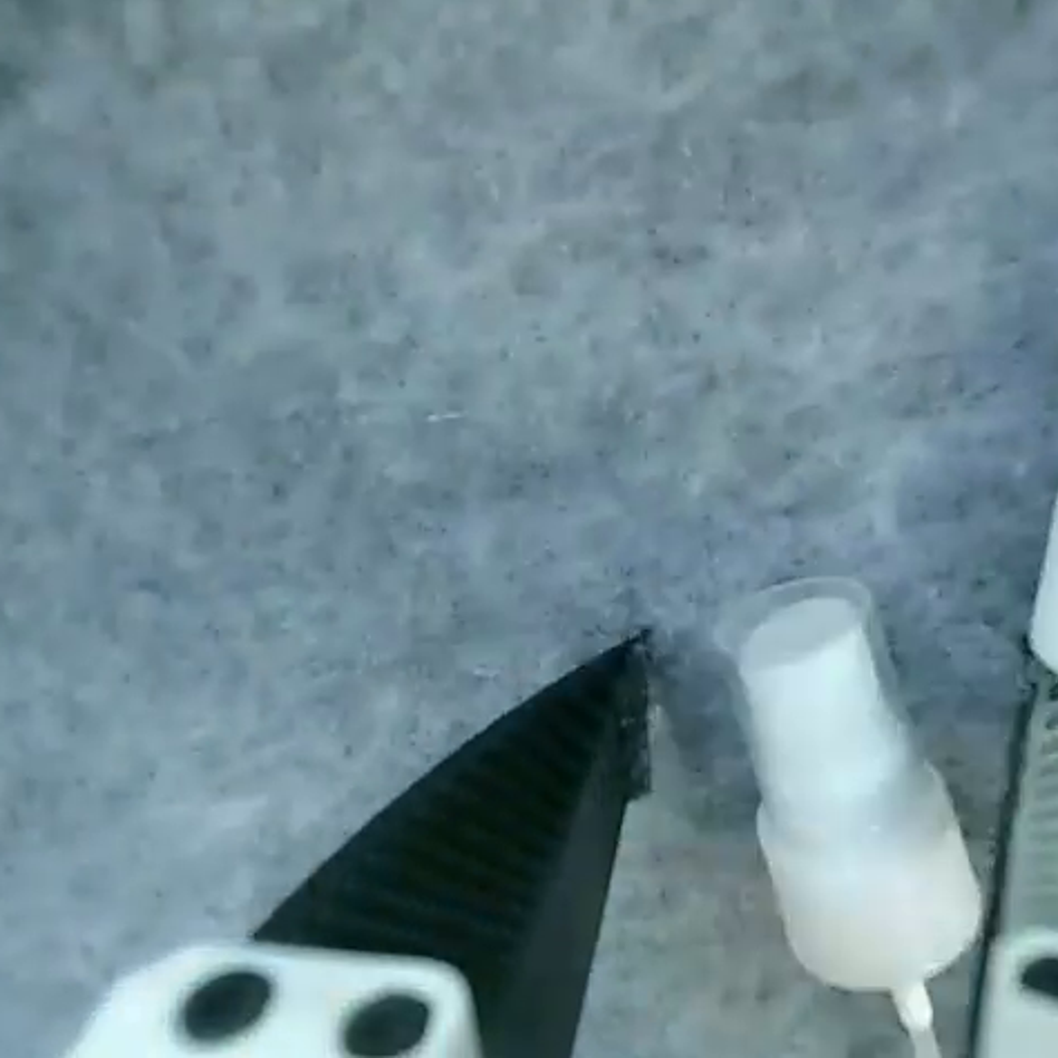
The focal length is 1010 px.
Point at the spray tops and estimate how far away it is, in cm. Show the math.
Location: (851, 811)
Opposite edges: (762, 848), (949, 794)
Size in the image = √((949 - 762)² + (848 - 794)²) = 195 px
Actual size ≈ 2.1 cm
Depth = focal length × actual size / size in the image = 1010 × 2.1 / 195 = 10.9 cm
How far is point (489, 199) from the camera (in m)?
0.094
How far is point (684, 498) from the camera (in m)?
0.105
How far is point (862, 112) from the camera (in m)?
0.089
